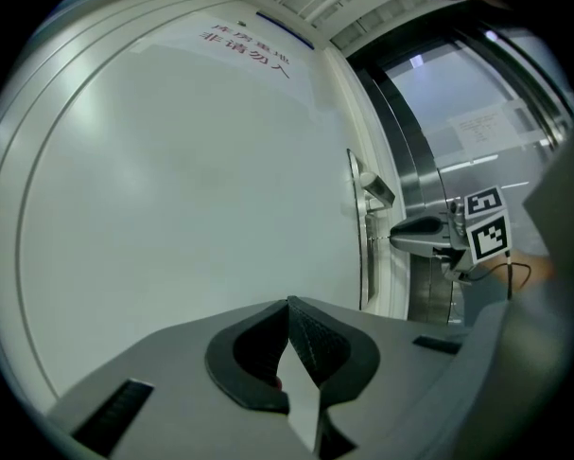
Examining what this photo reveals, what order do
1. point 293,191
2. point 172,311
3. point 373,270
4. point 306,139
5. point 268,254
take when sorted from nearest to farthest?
point 172,311 < point 268,254 < point 293,191 < point 306,139 < point 373,270

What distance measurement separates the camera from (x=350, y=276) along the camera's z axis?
0.715ft

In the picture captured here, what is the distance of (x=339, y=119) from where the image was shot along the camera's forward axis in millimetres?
287

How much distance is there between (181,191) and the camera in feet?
0.306

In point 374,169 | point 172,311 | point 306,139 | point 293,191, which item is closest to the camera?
point 172,311

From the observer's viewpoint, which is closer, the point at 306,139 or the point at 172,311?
the point at 172,311

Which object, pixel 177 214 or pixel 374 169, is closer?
pixel 177 214

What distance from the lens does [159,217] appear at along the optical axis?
83 millimetres

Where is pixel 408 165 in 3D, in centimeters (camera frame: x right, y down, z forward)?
(56.1, -29.9, 50.1)

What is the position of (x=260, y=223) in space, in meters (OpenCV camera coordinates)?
(-0.025, -0.006, 0.133)

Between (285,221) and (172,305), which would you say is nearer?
(172,305)

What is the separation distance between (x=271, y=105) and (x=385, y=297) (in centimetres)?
41.7

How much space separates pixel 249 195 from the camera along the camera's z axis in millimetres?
129

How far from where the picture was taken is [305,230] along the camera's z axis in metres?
0.168

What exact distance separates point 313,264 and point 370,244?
160 mm

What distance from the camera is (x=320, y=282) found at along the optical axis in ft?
0.567

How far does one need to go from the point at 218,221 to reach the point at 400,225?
11.01 inches

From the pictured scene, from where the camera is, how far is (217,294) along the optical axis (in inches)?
3.99

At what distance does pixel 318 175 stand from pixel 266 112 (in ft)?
0.368

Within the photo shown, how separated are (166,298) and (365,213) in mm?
307

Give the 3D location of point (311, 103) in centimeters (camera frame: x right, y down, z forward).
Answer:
(4.8, -24.7, 22.2)

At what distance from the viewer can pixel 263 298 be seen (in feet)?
0.410

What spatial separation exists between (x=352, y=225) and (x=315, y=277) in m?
0.125
